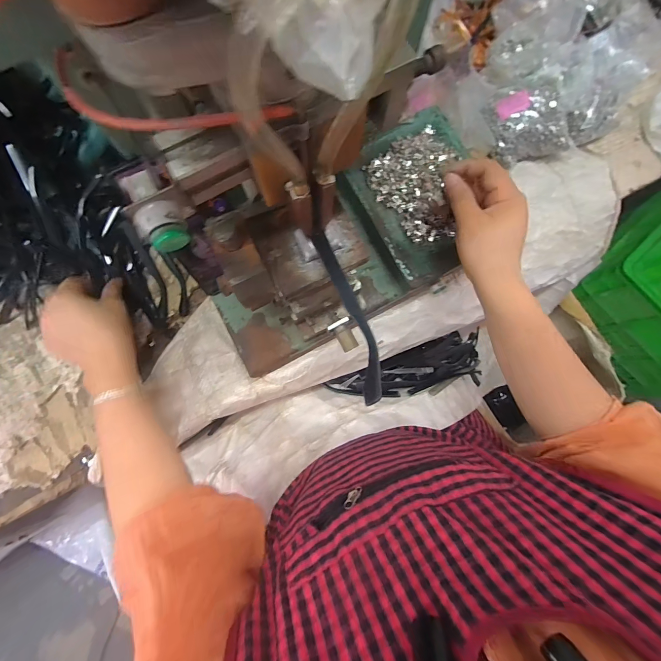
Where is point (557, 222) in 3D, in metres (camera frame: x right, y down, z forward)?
(0.352, -0.170, 0.514)

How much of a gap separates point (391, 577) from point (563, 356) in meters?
0.257

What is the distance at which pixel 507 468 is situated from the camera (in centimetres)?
31.1

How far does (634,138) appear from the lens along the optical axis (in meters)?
0.698

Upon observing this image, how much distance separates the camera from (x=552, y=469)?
29.7 cm

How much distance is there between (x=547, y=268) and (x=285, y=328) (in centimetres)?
43.6

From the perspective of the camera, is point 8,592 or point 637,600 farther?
point 8,592

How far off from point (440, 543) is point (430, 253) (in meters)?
0.303

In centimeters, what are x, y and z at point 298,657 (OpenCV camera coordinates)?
(-2.0, 20.0, 21.1)

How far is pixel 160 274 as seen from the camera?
0.466 m

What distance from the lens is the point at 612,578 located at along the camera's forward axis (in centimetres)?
20.5

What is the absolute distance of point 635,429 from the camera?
322 millimetres

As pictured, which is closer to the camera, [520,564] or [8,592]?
[520,564]

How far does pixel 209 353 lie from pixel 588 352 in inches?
29.77

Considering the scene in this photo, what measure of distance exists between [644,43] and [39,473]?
1233 millimetres

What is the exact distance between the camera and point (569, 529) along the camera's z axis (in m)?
0.241

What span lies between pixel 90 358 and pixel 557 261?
676mm

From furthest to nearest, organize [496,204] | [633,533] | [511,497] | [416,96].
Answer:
1. [416,96]
2. [496,204]
3. [511,497]
4. [633,533]

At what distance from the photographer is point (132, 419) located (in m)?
0.343

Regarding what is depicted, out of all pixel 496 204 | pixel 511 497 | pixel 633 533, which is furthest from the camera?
pixel 496 204

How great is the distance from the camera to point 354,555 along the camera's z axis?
25.9 cm

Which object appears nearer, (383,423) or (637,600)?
(637,600)

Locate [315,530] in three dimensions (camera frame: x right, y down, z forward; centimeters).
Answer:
(-1.4, 17.2, 29.3)
